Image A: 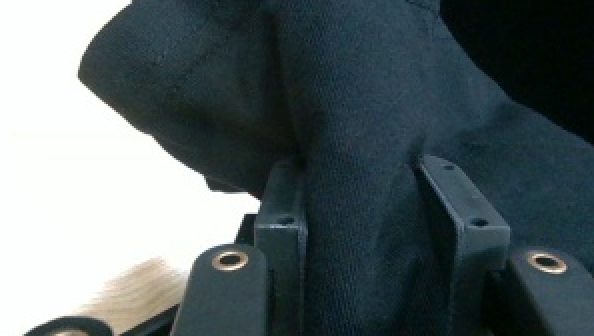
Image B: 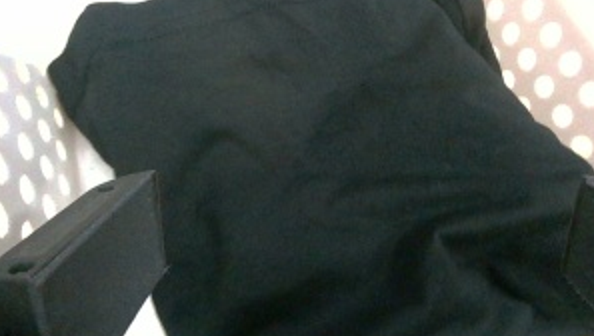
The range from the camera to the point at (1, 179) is 124 mm.
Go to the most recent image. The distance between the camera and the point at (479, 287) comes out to 150 mm.
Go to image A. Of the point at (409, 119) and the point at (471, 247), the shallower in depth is the point at (471, 247).
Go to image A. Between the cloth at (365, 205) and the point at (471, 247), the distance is 19 mm.
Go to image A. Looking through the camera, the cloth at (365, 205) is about 79 mm away.
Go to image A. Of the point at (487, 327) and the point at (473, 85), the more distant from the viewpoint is the point at (473, 85).
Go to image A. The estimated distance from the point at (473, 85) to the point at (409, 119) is 68 mm.
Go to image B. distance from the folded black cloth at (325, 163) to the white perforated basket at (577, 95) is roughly 103 mm
